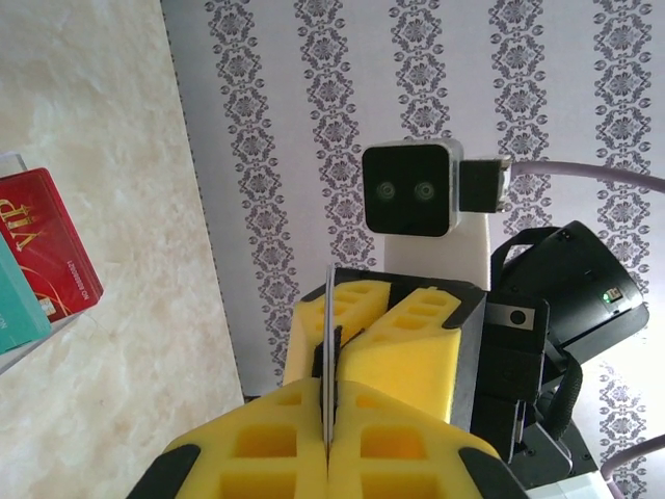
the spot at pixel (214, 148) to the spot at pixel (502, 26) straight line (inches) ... 18.0
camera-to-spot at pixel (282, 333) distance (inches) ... 28.0
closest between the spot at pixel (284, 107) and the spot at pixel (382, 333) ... spot at pixel (382, 333)
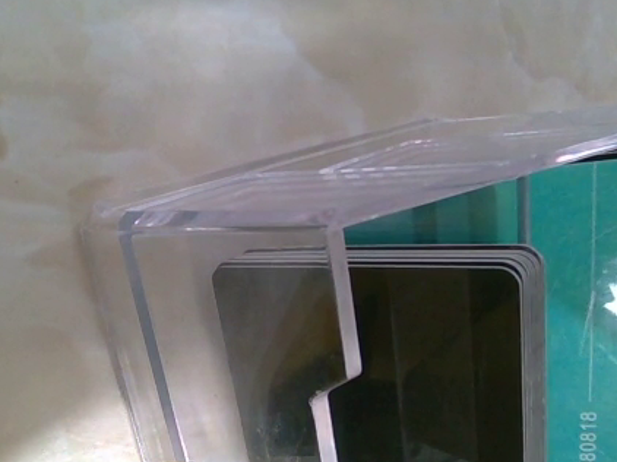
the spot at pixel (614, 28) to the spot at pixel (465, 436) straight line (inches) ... 6.8
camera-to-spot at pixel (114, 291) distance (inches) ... 4.1
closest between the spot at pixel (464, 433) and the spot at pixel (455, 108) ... spot at pixel (464, 433)
